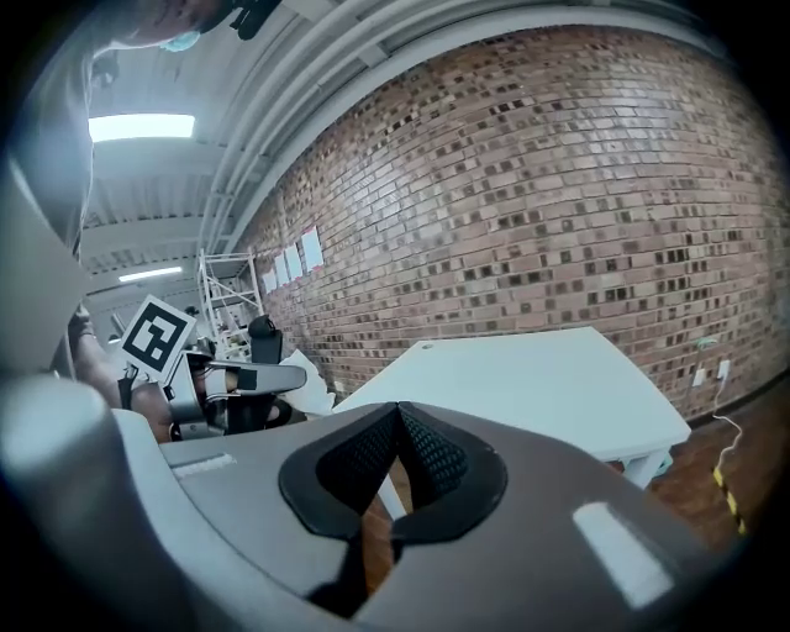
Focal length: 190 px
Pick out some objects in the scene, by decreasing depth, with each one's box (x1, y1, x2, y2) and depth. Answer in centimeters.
1. white paper sheet: [262, 268, 278, 294]; 177.6 cm
2. white paper sheet: [275, 253, 291, 286]; 158.8 cm
3. white paper sheet: [285, 243, 304, 280]; 145.4 cm
4. white paper sheet: [301, 227, 325, 272]; 129.3 cm
5. white plastic bag: [278, 351, 336, 418]; 19.4 cm

